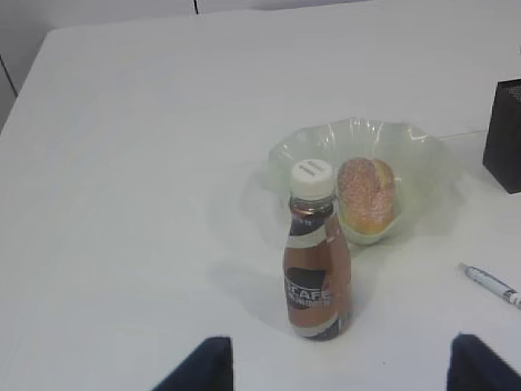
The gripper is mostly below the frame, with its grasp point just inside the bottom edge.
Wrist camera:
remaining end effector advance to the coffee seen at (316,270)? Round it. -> Approximately 29 cm.
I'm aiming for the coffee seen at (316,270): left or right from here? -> Left.
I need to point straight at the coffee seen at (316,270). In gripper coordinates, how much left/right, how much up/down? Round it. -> Left: 2 cm and down: 11 cm.
